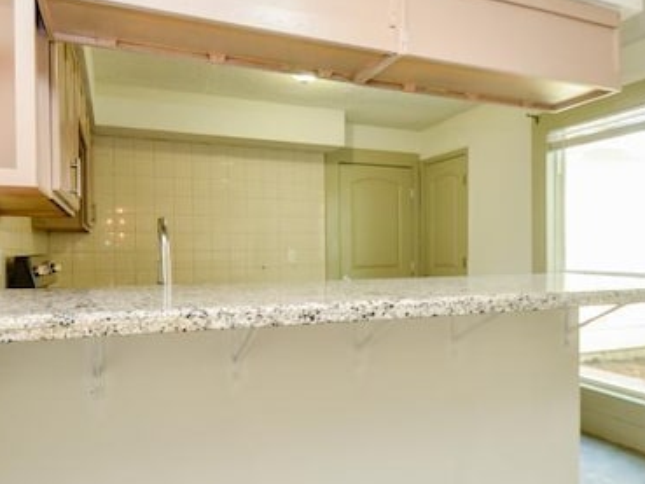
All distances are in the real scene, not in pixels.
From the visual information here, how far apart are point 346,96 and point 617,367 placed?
2641mm

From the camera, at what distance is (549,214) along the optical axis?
3.07 m

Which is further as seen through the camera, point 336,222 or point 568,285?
point 336,222

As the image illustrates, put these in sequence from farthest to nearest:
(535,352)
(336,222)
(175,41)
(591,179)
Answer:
1. (336,222)
2. (591,179)
3. (535,352)
4. (175,41)

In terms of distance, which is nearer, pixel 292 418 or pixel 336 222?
pixel 292 418

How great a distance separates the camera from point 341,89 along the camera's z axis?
3.17 m

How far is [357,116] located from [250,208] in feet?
4.04

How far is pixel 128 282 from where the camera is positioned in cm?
333

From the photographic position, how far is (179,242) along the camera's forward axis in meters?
3.43

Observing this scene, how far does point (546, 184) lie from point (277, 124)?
6.60ft

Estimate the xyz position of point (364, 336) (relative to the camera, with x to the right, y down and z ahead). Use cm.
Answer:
(14, 32, 149)

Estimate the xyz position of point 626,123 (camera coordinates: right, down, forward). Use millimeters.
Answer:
(1844, -722, 2685)

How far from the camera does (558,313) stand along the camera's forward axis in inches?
71.4

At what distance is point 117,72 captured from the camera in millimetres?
2806

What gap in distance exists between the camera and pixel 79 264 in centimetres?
319

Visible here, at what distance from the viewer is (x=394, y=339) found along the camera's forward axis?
154 cm

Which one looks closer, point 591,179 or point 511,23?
point 511,23

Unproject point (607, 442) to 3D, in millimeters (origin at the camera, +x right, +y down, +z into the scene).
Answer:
(1755, 1238, 2744)

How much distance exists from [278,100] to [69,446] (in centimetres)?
275

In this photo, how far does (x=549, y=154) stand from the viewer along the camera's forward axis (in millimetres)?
3076

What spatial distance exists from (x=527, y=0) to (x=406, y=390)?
143 centimetres

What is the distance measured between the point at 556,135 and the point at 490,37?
73.4 inches

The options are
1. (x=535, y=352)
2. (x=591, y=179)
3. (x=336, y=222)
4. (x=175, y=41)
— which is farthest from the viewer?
(x=336, y=222)
